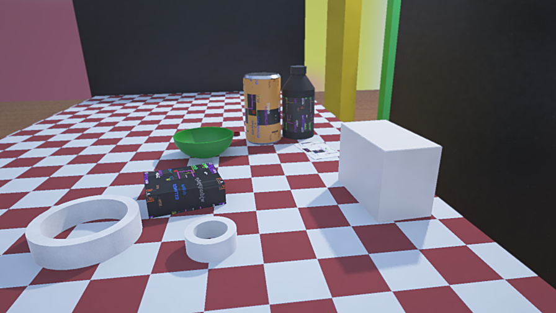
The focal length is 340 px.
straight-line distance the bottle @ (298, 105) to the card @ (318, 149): 9.5 centimeters
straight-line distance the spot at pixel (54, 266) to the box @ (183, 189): 13.4 centimeters
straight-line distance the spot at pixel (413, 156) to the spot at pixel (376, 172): 3.9 centimeters
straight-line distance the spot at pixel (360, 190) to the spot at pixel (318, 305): 17.2 centimeters
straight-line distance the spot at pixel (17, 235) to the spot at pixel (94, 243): 11.6 centimeters
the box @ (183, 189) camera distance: 37.5 centimeters
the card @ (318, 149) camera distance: 58.0 centimeters
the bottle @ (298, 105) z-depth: 61.9 centimeters
